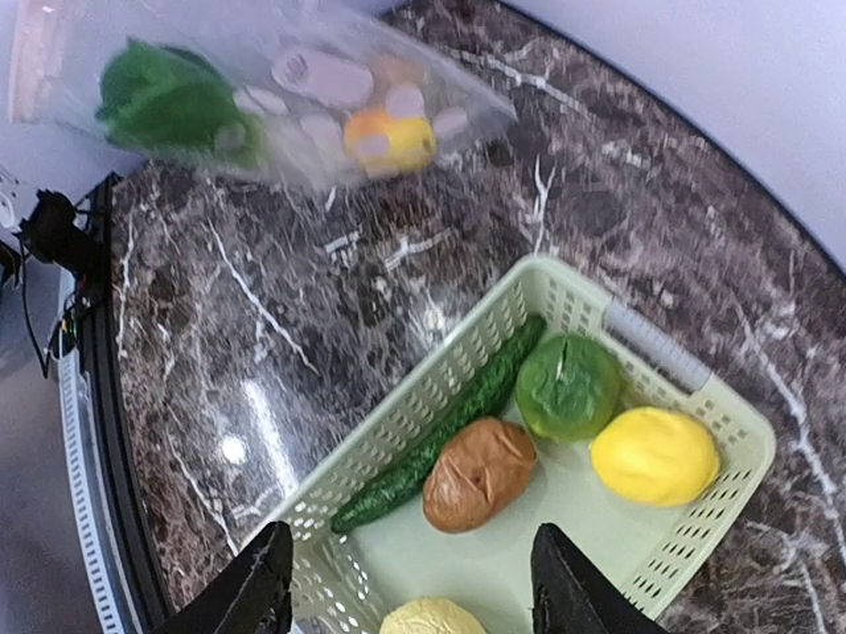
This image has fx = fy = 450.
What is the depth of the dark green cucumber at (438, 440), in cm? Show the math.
Real size ~ 21.0 cm
Opposite edges: (352, 529), (541, 335)
Size in pixels = sqrt((541 - 352)**2 + (529 - 335)**2) = 271 px
Depth = focal length * real size / size in pixels = 450 * 21.0 / 271 = 34.9 cm
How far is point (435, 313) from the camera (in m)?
0.391
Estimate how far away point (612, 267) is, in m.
0.363
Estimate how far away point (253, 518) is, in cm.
35.5
